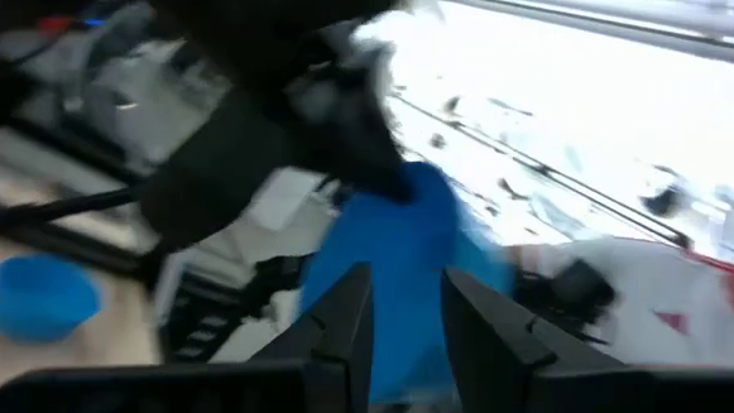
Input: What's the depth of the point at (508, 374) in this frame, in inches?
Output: 2.6 inches
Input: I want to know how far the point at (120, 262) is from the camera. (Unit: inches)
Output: 27.5 inches
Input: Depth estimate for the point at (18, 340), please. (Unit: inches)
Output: 19.1 inches
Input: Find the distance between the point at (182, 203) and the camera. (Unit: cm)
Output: 14.4 centimetres
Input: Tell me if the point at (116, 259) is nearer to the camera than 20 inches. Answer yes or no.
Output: no
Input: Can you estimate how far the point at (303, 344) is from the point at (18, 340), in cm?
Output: 59.7 centimetres
